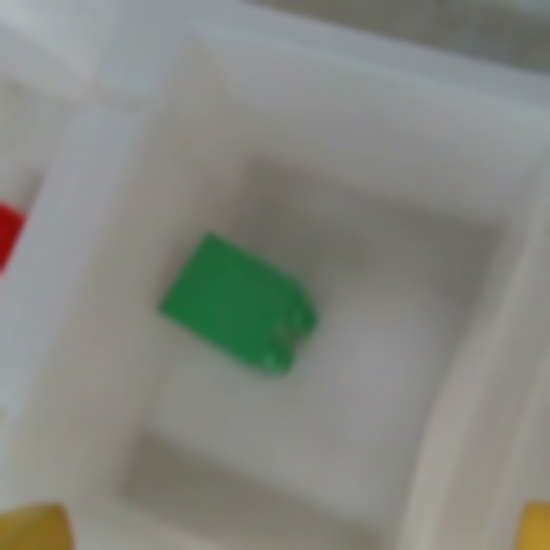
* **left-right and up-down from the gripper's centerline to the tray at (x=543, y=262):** right: 6 cm, then up: 3 cm
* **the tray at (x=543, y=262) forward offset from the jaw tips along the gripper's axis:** 5 cm
